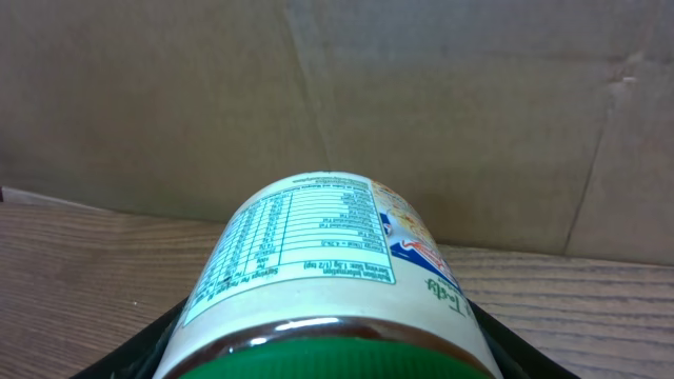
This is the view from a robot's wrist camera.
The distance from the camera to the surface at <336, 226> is 7.7 centimetres.
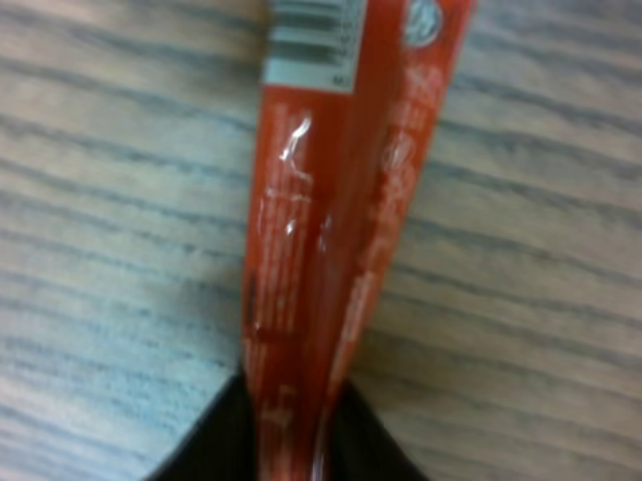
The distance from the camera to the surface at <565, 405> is 10.1 centimetres.
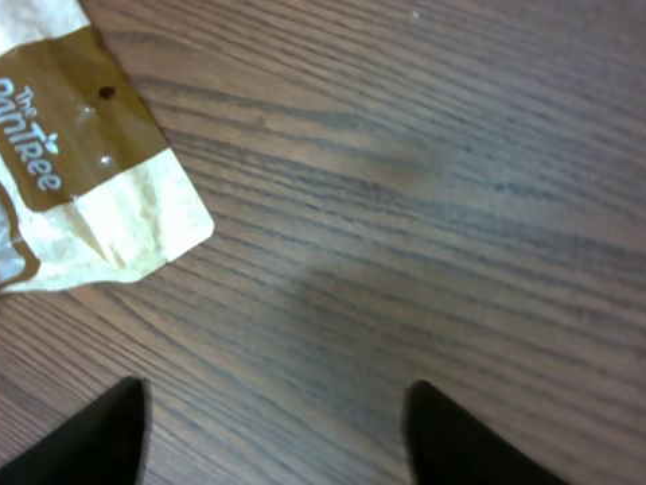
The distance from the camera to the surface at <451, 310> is 18.3 centimetres.
